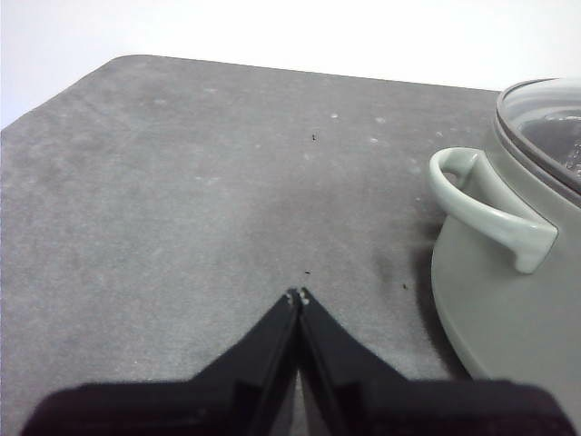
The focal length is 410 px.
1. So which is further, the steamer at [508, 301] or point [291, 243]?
point [291, 243]
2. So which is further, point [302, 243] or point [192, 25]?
point [192, 25]
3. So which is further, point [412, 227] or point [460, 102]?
point [460, 102]
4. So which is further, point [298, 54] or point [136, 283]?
point [298, 54]
